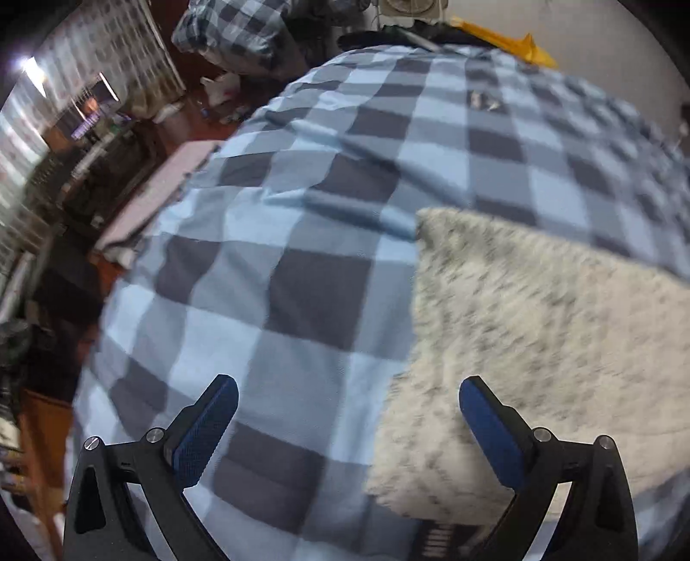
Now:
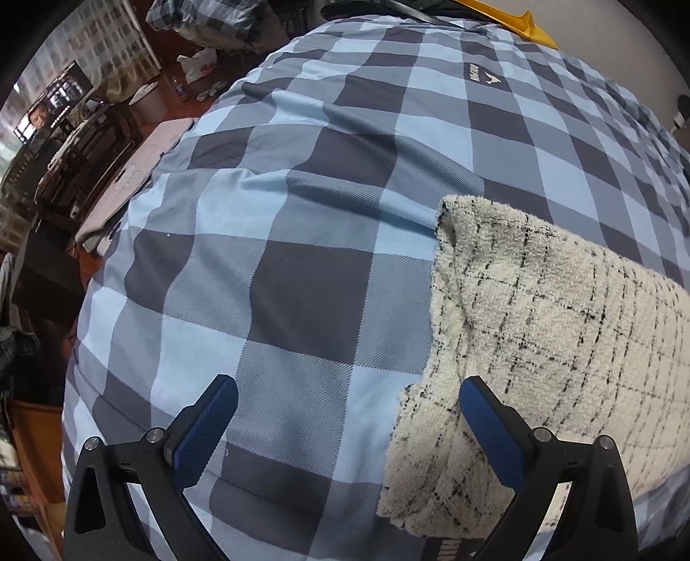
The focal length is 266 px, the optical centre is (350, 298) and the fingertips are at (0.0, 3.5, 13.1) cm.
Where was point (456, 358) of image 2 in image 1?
[434, 346]
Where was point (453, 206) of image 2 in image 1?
[427, 217]
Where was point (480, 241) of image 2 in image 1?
[452, 245]
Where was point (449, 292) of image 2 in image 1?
[429, 292]
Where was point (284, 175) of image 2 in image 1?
[301, 194]
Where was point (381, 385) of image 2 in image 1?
[375, 372]
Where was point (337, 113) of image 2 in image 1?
[348, 141]
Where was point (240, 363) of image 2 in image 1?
[254, 349]
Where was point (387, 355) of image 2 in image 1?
[382, 345]
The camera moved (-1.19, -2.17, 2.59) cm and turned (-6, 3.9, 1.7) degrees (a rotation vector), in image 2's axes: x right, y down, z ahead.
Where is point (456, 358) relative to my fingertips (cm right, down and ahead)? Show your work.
Same point in image 1: (434, 346)
Lens distortion: small
Without the rotation = (434, 346) rotated by (6, -3.9, -1.7) degrees = (414, 315)
Shift in y = 315 − 358 = -43 px
Pixels from centre = 315 − 298 = 17 px
Depth = (focal length × move down − pixels from centre × move ahead) / shift = (266 × (-2.17) − 17 × 2.59) / (-43) = (-577.22 − 44.03) / (-43) = -621.25 / (-43) = 14.4 cm
Right of the camera ≈ 6.2 cm
Down from the camera ≈ 3.5 cm
Offset = (right, down, depth) − fingertips = (6.2, 3.5, 14.4) − (0.0, 3.5, 13.1) = (6.2, 0.0, 1.3) cm
Would closing now pinch that exact spot? no
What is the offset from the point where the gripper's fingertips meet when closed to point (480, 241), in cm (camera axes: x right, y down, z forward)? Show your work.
Same point in image 1: (452, 245)
Lens distortion: too large to triangulate
Depth ≈ 13.6 cm
Right of the camera ≈ 7.4 cm
Down from the camera ≈ -3.2 cm
Offset = (right, down, depth) − fingertips = (7.4, -3.2, 13.6) − (0.0, 3.5, 13.1) = (7.4, -6.7, 0.5) cm
Would closing now pinch that exact spot? no
